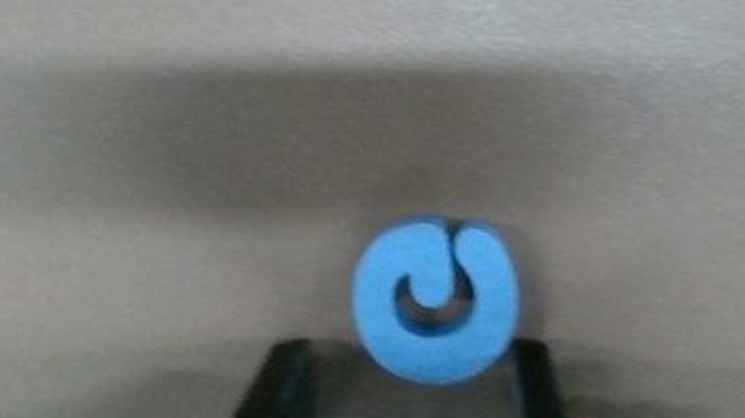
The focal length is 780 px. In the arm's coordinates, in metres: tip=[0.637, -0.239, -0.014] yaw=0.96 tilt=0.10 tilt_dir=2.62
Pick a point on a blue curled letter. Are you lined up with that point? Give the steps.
Blue curled letter: pixel (418, 254)
Spot straight below the gripper: (409, 378)
Error right in the image ≈ 0.004 m
Error up in the image ≈ 0.031 m
Image right, in the arm's axes = (cos(yaw), sin(yaw)) = (cos(0.96), sin(0.96)) = (0.574, 0.819)
Image up, in the arm's axes = (-sin(yaw), cos(yaw)) = (-0.819, 0.574)
Move = error right * image right + error up * image up = 0.004 * (0.574, 0.819) + 0.031 * (-0.819, 0.574) = (-0.023, 0.021) m
New position = tip + move = (0.637, -0.239) + (-0.023, 0.021) = (0.614, -0.218) m
Distance to move = sqrt((-0.023)^2 + 0.021^2) = 0.031 m
Lined up (within 0.02 m)? 0.031 >= 0.02, so no
